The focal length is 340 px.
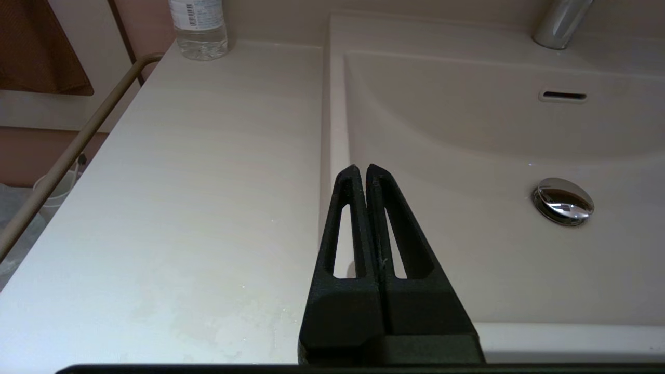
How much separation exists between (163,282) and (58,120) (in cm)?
58.4

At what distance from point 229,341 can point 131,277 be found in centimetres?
9.2

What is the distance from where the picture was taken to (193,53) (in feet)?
1.493

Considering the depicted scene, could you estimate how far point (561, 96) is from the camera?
0.430 metres

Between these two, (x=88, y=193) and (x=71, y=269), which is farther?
(x=88, y=193)

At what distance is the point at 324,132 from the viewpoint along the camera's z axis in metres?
0.343

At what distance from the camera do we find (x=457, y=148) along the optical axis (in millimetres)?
470

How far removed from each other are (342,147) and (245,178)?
107 millimetres

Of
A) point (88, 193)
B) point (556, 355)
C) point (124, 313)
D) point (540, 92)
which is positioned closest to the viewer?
point (556, 355)

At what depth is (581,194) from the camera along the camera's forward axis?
16.43 inches

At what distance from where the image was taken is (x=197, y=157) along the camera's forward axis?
1.112 feet

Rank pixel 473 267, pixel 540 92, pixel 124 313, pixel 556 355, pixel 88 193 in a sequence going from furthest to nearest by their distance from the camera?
pixel 540 92 > pixel 473 267 > pixel 88 193 > pixel 124 313 > pixel 556 355

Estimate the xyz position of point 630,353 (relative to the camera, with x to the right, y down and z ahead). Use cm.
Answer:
(16.5, 8.8, 18.3)

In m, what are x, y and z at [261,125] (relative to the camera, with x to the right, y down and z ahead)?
(-0.080, -0.076, 0.382)

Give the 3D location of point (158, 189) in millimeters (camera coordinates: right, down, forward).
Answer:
(-158, -3, 306)

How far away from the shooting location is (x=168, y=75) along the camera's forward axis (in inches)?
16.99

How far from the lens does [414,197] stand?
403 mm

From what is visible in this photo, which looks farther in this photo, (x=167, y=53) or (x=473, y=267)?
(x=167, y=53)

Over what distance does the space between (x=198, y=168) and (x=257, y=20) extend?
27.9 cm

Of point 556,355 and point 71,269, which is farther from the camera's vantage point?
point 71,269

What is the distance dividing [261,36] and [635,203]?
557 mm

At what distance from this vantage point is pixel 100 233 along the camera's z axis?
271 millimetres

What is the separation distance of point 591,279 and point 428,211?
183mm
